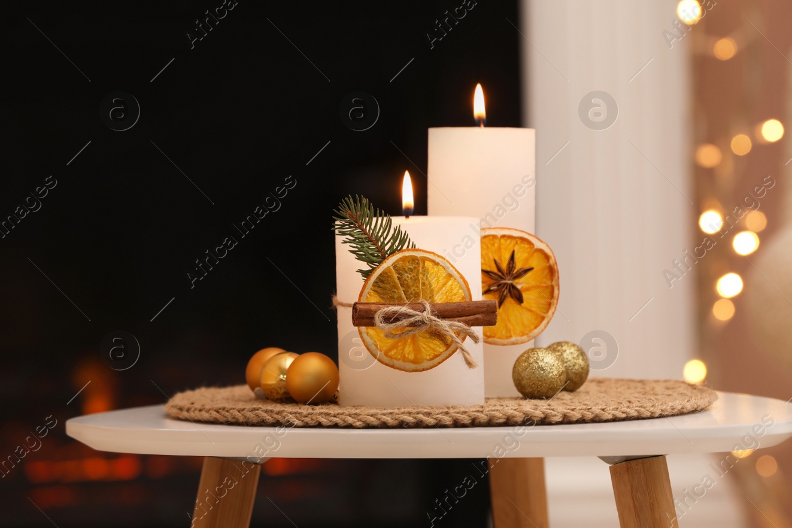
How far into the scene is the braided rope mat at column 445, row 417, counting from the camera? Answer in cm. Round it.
Estimated at 74 centimetres.
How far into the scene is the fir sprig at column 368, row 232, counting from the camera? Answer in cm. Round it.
Estimated at 80 centimetres.
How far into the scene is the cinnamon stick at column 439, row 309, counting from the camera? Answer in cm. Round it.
Estimated at 77 centimetres.
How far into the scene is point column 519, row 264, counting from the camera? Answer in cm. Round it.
Estimated at 88 centimetres.
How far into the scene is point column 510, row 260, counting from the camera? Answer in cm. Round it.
Estimated at 87 centimetres.
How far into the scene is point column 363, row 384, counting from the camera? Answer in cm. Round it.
Estimated at 80 centimetres.
